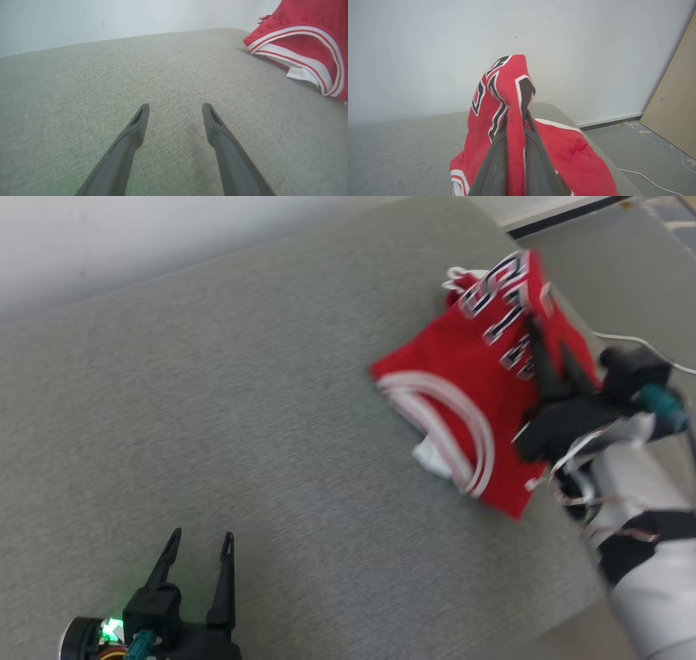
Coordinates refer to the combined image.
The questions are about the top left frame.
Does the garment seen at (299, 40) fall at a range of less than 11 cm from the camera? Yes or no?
No.
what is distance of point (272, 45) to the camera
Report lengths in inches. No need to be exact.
10 in.
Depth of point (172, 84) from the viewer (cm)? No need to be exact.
17 cm.
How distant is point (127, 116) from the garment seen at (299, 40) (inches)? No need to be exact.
13 in.
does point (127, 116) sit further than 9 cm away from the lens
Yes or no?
Yes.
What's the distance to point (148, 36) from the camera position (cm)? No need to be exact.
28 cm.
